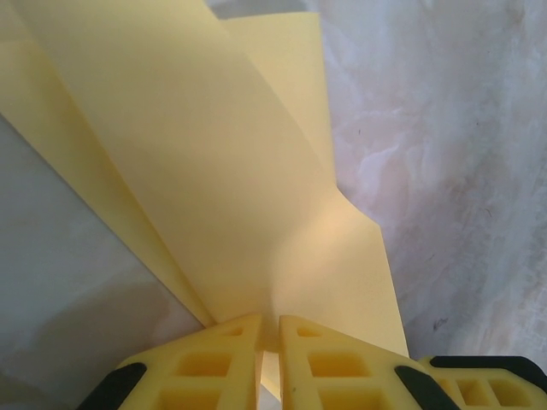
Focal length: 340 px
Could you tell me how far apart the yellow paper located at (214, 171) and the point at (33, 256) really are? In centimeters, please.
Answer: 3.7 cm
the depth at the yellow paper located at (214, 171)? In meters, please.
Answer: 0.071 m
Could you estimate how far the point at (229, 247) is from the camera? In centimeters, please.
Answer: 7.8 cm
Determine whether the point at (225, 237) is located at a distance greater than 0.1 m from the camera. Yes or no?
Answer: no
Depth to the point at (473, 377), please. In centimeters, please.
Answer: 10.5 cm
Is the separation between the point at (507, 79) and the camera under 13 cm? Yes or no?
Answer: no
